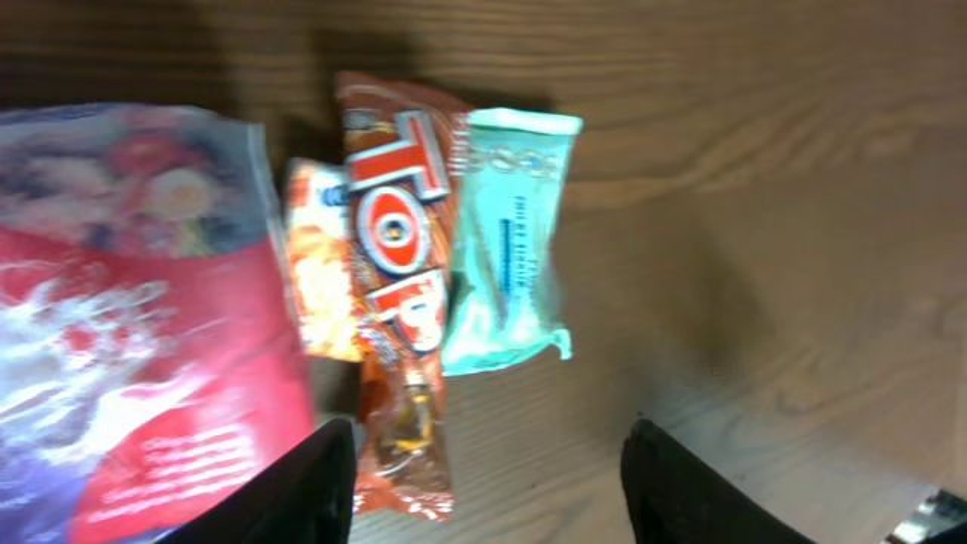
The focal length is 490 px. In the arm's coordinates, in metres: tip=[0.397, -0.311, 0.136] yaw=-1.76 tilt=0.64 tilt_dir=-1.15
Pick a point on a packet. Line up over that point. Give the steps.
Packet: at (401, 115)
Going straight down, the gripper lands at: (329, 331)
Offset right in the picture ≈ 0.022 m
Offset up in the picture ≈ 0.082 m
Picture right, in the arm's axes = (cos(yaw), sin(yaw)) = (cos(-1.76), sin(-1.76)) = (-0.188, -0.982)
Picture up, in the arm's axes = (-sin(yaw), cos(yaw)) = (0.982, -0.188)
Move = offset right × picture right + offset up × picture up = 0.022 × (-0.188, -0.982) + 0.082 × (0.982, -0.188) = (0.076, -0.037) m
New position = tip + move = (0.397, -0.311) + (0.076, -0.037) = (0.473, -0.348) m
Distance to move = √(0.076² + (-0.037)²) = 0.085 m
Lined up before moving (within 0.02 m)? 0.085 ≥ 0.02, so no
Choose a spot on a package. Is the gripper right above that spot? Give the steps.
Package: at (505, 322)
Going straight down, the gripper lands at: (329, 331)
Offset right in the picture ≈ 0.076 m
Offset up in the picture ≈ -0.002 m
Picture right, in the arm's axes = (cos(yaw), sin(yaw)) = (cos(-1.76), sin(-1.76)) = (-0.188, -0.982)
Picture up, in the arm's axes = (-sin(yaw), cos(yaw)) = (0.982, -0.188)
Move = offset right × picture right + offset up × picture up = 0.076 × (-0.188, -0.982) + (-0.002) × (0.982, -0.188) = (-0.016, -0.074) m
New position = tip + move = (0.397, -0.311) + (-0.016, -0.074) = (0.381, -0.385) m
Distance to move = √((-0.016)² + (-0.074)²) = 0.076 m
Lined up (within 0.02 m)? 0.076 ≥ 0.02, so no
